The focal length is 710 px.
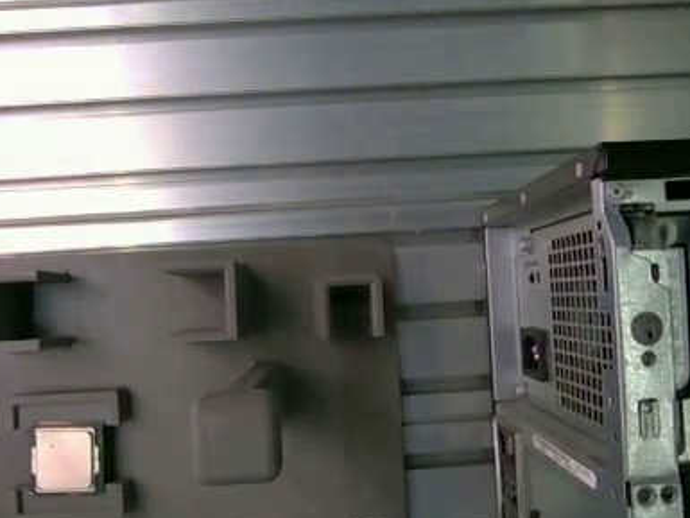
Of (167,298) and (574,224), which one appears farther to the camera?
(167,298)

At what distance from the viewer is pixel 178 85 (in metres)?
0.388

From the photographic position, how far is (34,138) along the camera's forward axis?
15.12 inches

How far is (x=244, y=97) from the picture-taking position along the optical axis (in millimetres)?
388

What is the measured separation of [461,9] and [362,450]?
0.246 m

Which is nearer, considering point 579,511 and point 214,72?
point 579,511

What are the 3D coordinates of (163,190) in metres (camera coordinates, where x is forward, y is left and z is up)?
(0.384, 0.098, 0.037)

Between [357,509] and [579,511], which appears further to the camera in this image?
[357,509]

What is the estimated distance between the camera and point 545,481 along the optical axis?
0.287 metres

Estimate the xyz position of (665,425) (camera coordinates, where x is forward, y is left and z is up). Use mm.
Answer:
(209, -96, -50)

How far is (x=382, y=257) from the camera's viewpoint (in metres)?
0.381

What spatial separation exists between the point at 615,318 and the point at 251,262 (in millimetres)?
213

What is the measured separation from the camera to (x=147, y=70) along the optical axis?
0.388m

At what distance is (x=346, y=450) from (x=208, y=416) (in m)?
0.155

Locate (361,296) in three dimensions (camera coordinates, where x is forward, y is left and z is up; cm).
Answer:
(36.2, -0.8, -1.9)

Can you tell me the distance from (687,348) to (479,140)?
0.201 meters

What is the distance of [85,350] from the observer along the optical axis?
0.372 meters

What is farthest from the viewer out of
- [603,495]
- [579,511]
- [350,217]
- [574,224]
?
[350,217]

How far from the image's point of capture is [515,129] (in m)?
0.390

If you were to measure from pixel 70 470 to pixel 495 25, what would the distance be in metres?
0.326

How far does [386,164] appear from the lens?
1.272 ft

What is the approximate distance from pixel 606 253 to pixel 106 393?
10.19 inches

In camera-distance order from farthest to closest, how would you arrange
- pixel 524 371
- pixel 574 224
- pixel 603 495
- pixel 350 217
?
1. pixel 350 217
2. pixel 524 371
3. pixel 574 224
4. pixel 603 495
